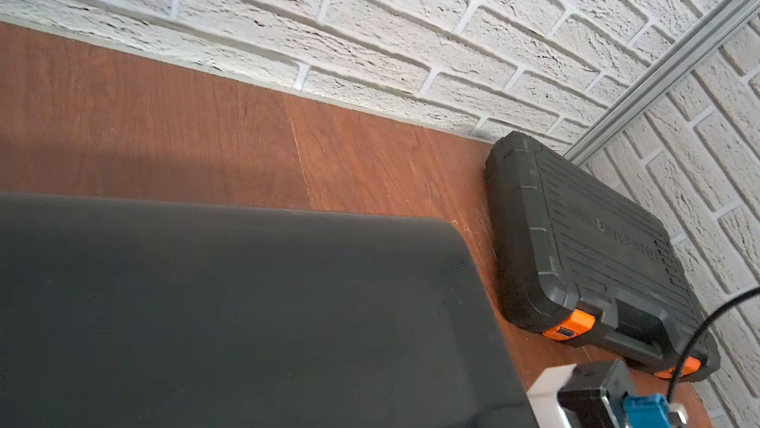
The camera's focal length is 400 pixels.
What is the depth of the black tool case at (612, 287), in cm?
54.2
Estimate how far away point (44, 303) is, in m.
0.101
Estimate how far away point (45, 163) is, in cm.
28.9
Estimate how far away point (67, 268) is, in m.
0.107
